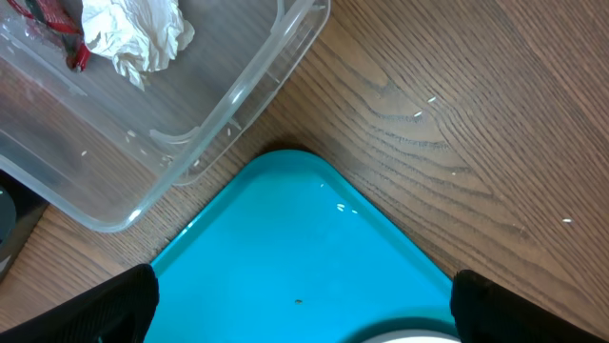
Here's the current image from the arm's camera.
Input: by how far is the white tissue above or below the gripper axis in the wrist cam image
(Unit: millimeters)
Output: Up 67 mm
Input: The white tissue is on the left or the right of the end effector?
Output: Left
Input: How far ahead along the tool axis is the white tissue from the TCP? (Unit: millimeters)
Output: 135 mm
